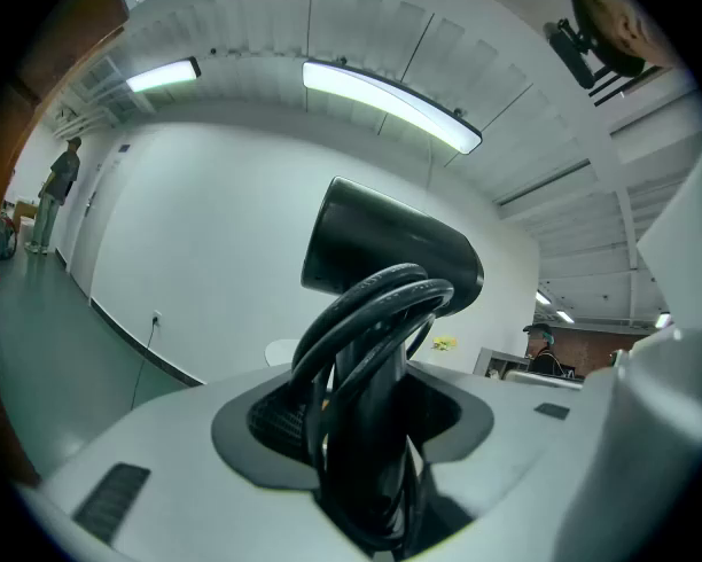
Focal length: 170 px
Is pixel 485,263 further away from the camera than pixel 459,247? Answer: yes
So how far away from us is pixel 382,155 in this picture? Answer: I'd say 131 centimetres.
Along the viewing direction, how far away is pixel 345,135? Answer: Close to 127 centimetres.
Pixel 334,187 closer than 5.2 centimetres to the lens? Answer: no
